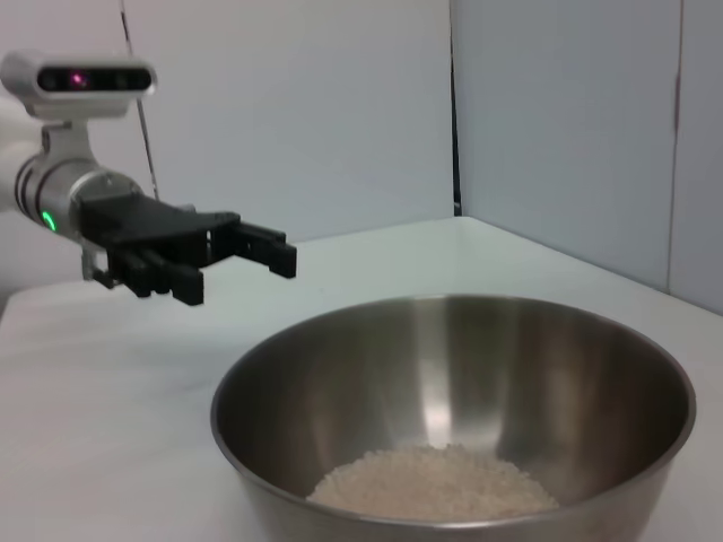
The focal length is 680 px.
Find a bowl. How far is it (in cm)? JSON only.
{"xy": [452, 350], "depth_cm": 43.2}
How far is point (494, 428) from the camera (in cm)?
41.3
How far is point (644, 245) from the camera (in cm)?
67.6
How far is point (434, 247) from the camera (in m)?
0.86
